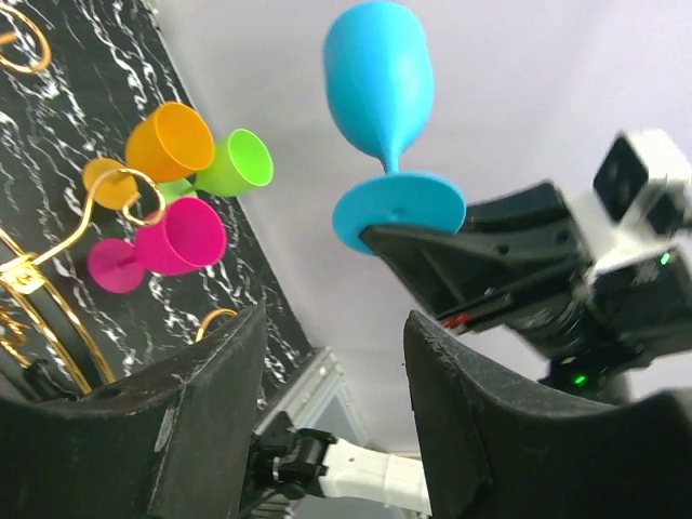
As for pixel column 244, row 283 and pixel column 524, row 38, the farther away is pixel column 244, row 283.
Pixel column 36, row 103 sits 52.4 centimetres from the camera.
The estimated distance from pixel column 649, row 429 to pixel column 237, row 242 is 75.6 centimetres.
